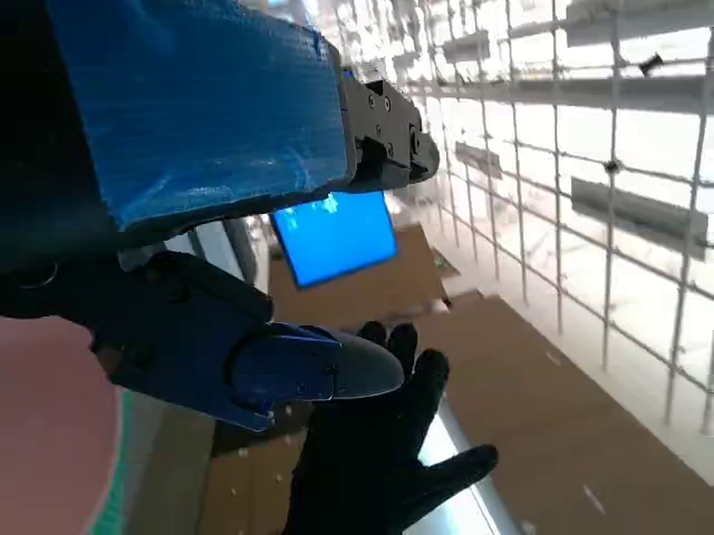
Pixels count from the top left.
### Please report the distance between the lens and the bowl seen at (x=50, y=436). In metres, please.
About 0.27 m.

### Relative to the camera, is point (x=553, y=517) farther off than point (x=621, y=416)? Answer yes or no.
No.

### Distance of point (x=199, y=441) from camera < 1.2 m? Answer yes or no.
No.

